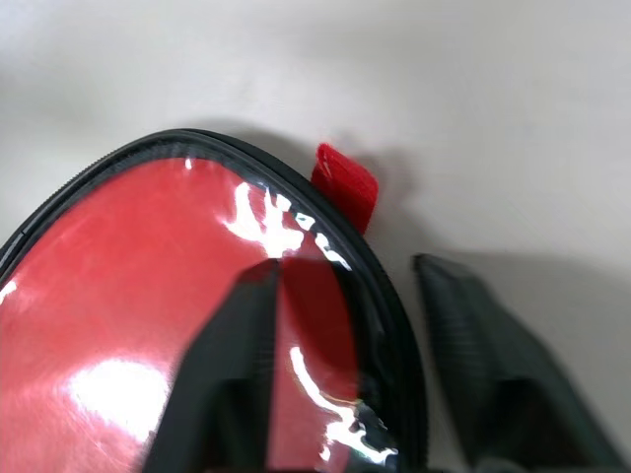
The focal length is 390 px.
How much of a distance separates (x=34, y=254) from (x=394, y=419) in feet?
0.461

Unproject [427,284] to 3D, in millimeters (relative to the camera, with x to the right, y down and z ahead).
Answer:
(25, 10, 83)

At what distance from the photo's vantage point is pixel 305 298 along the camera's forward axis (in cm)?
9.9

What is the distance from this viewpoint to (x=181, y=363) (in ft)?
0.227

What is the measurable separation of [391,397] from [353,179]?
0.182 ft

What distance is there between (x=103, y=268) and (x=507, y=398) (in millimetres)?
126

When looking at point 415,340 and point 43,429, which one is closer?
point 415,340

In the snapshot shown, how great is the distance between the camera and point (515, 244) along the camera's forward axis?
0.097 m

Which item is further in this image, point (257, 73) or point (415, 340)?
point (257, 73)

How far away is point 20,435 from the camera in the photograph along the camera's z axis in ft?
0.465

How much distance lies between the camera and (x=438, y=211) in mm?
104

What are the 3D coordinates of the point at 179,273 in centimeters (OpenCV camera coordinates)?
(-4.0, 1.1, 12.0)

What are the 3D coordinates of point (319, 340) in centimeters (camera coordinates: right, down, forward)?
(0.2, 2.6, 9.7)

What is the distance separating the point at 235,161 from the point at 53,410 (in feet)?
0.355

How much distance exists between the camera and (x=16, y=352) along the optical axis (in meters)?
0.145

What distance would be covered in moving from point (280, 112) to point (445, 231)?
6.5 cm

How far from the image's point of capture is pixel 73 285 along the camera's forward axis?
5.45 inches

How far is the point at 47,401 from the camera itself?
0.445ft

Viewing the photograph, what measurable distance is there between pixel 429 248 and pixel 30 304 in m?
0.144

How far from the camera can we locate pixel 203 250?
0.380 ft
